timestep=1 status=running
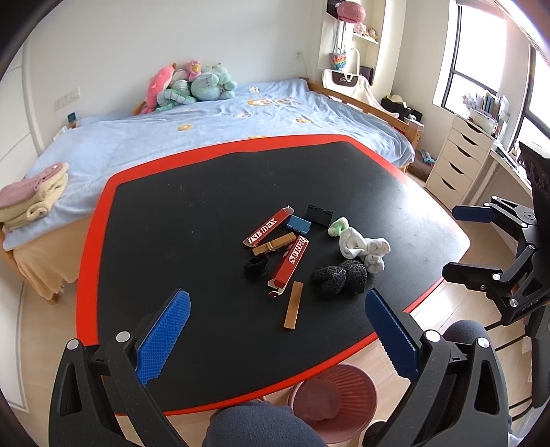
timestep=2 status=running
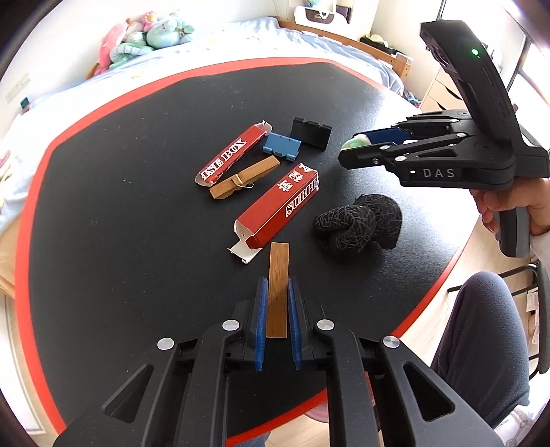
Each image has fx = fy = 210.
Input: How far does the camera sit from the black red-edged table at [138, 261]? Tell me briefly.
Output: The depth is 130 mm.
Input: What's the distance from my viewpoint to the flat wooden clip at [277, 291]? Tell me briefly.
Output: Roughly 123 mm.
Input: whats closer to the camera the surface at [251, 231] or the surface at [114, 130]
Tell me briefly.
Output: The surface at [251, 231], I think.
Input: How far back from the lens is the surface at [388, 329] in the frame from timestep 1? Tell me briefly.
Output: It's 79 mm away.
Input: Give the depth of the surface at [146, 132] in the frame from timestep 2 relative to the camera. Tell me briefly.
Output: Its depth is about 199 mm.
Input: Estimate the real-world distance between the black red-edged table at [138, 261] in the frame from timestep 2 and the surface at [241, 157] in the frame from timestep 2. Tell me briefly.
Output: About 127 mm.
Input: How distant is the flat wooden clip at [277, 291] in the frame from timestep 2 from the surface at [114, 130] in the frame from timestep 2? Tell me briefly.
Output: Best guess: 299 mm.
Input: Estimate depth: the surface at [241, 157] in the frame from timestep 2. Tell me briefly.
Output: About 185 mm from the camera.
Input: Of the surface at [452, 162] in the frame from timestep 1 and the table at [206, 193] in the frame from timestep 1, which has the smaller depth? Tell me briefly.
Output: The table at [206, 193] in the frame from timestep 1 is closest.
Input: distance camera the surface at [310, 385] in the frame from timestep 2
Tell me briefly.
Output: 104 mm.
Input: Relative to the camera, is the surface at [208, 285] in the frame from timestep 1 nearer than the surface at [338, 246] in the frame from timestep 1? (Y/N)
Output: Y.
